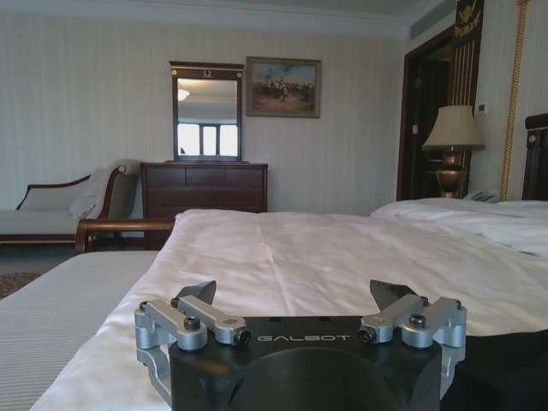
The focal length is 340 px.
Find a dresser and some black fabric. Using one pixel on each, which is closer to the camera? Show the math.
Dresser: pixel (175, 187), depth ~ 307.6 cm
Black fabric: pixel (501, 376), depth ~ 35.2 cm
Comparison: 35.2 < 307.6
Closer: black fabric
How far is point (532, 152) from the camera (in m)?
2.08
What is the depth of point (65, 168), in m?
3.36
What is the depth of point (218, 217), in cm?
146.9
